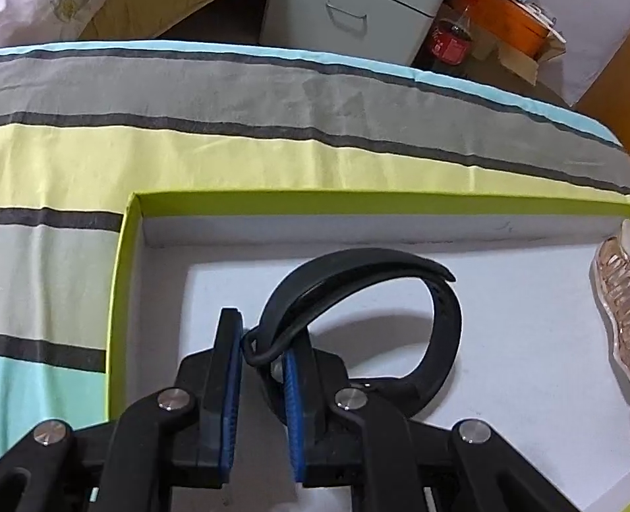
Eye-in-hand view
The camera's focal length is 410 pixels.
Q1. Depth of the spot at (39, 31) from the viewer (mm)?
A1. Looks like 293 millimetres.

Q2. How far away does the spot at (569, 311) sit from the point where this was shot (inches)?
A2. Around 7.1 inches.

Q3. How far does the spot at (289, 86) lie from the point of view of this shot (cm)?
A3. That's 19.3 centimetres.

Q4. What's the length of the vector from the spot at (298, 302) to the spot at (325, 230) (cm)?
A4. That's roughly 4.3 centimetres.

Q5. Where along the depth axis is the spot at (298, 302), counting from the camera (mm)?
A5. The camera is 107 millimetres from the spot at (298, 302).

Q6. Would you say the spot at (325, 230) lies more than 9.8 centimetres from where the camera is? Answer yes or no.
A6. Yes

